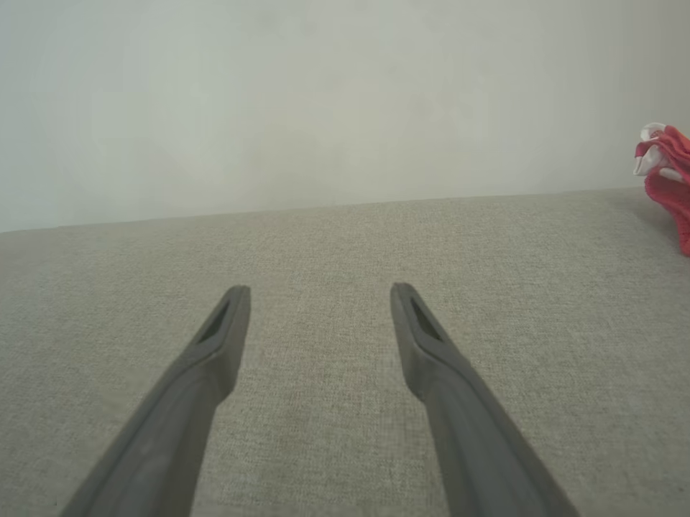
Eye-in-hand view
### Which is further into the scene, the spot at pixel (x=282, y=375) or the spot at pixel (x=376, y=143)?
The spot at pixel (x=376, y=143).

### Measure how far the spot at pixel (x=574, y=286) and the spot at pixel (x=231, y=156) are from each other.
18.3 inches.

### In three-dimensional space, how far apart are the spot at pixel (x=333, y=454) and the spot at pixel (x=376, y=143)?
16.6 inches.

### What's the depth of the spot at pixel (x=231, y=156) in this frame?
20.3 inches.

